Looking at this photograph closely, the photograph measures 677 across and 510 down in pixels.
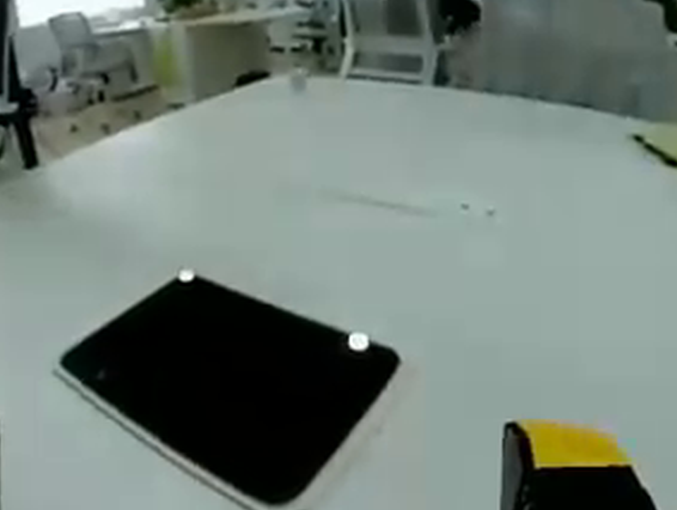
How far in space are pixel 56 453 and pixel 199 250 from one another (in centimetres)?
27.9

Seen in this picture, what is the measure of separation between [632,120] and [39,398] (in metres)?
1.094

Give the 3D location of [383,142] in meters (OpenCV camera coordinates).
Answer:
(0.076, -0.178, 0.797)

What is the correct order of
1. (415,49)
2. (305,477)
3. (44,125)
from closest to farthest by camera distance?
1. (305,477)
2. (415,49)
3. (44,125)

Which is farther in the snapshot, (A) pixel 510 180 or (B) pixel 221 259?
(A) pixel 510 180

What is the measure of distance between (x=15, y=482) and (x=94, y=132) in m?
3.801

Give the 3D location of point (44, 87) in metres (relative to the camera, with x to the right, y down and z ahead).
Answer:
(-2.710, -1.557, 3.944)

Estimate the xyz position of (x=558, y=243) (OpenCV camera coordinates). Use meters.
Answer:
(0.243, -0.008, 0.517)

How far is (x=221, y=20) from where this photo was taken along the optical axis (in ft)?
11.850

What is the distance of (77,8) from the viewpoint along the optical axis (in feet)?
14.187

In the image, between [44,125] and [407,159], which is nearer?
[407,159]

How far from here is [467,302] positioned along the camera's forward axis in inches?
17.18

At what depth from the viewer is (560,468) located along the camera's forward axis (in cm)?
9.3

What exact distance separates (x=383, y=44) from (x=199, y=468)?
2.333 meters

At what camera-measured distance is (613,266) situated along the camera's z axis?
1.549 feet

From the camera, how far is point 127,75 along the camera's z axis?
4.242 m

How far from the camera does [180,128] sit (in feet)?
2.999

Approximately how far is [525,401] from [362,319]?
0.499ft

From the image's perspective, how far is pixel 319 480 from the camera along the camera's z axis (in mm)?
281

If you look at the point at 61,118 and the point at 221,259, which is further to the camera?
the point at 61,118

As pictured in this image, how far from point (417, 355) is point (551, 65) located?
91.8cm

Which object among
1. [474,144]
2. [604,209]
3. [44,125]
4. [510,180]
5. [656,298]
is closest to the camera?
[656,298]

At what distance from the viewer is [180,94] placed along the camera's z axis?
391.3 centimetres
